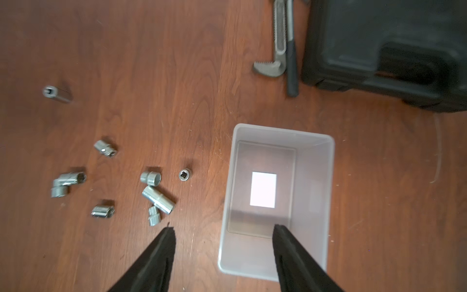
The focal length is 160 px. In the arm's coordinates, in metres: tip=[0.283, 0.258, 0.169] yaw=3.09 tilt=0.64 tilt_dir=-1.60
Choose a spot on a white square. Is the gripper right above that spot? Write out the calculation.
White square: at (261, 197)
Spot straight below the gripper: (228, 199)
Offset right in the picture ≈ 0.050 m
Offset up in the picture ≈ 0.003 m
Picture right, in the arm's axes = (cos(yaw), sin(yaw)) = (cos(3.09), sin(3.09)) = (-0.999, 0.052)
Picture up, in the arm's axes = (-sin(yaw), cos(yaw)) = (-0.052, -0.999)
Move = offset right × picture right + offset up × picture up = 0.050 × (-0.999, 0.052) + 0.003 × (-0.052, -0.999) = (-0.050, 0.000) m
Target = tip + move = (0.283, 0.258) + (-0.050, 0.000) = (0.233, 0.258) m
Length of the move = √((-0.050)² + 0.000²) = 0.050 m
Lined up (within 0.02 m)? 0.050 ≥ 0.02, so no
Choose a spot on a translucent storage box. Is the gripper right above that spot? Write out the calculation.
Translucent storage box: at (279, 180)
Spot straight below the gripper: (228, 199)
Offset right in the picture ≈ 0.078 m
Offset up in the picture ≈ 0.025 m
Picture right, in the arm's axes = (cos(yaw), sin(yaw)) = (cos(3.09), sin(3.09)) = (-0.999, 0.052)
Picture up, in the arm's axes = (-sin(yaw), cos(yaw)) = (-0.052, -0.999)
Move = offset right × picture right + offset up × picture up = 0.078 × (-0.999, 0.052) + 0.025 × (-0.052, -0.999) = (-0.079, -0.021) m
Target = tip + move = (0.283, 0.258) + (-0.079, -0.021) = (0.204, 0.237) m
Length of the move = √((-0.079)² + (-0.021)²) = 0.082 m
Lined up (within 0.02 m)? 0.082 ≥ 0.02, so no
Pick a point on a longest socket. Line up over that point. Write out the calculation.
Longest socket: at (151, 194)
Spot straight below the gripper: (228, 199)
Offset right in the picture ≈ -0.112 m
Offset up in the picture ≈ 0.007 m
Picture right, in the arm's axes = (cos(yaw), sin(yaw)) = (cos(3.09), sin(3.09)) = (-0.999, 0.052)
Picture up, in the arm's axes = (-sin(yaw), cos(yaw)) = (-0.052, -0.999)
Move = offset right × picture right + offset up × picture up = -0.112 × (-0.999, 0.052) + 0.007 × (-0.052, -0.999) = (0.112, -0.013) m
Target = tip + move = (0.283, 0.258) + (0.112, -0.013) = (0.395, 0.245) m
Length of the move = √(0.112² + (-0.013)²) = 0.113 m
Lined up to begin with (within 0.02 m)? 0.113 ≥ 0.02, so no
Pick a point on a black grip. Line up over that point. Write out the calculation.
Black grip: at (292, 71)
Spot straight below the gripper: (228, 199)
Offset right in the picture ≈ 0.102 m
Offset up in the picture ≈ 0.184 m
Picture right, in the arm's axes = (cos(yaw), sin(yaw)) = (cos(3.09), sin(3.09)) = (-0.999, 0.052)
Picture up, in the arm's axes = (-sin(yaw), cos(yaw)) = (-0.052, -0.999)
Move = offset right × picture right + offset up × picture up = 0.102 × (-0.999, 0.052) + 0.184 × (-0.052, -0.999) = (-0.111, -0.179) m
Target = tip + move = (0.283, 0.258) + (-0.111, -0.179) = (0.172, 0.079) m
Length of the move = √((-0.111)² + (-0.179)²) = 0.211 m
Lined up to begin with (within 0.02 m)? 0.211 ≥ 0.02, so no
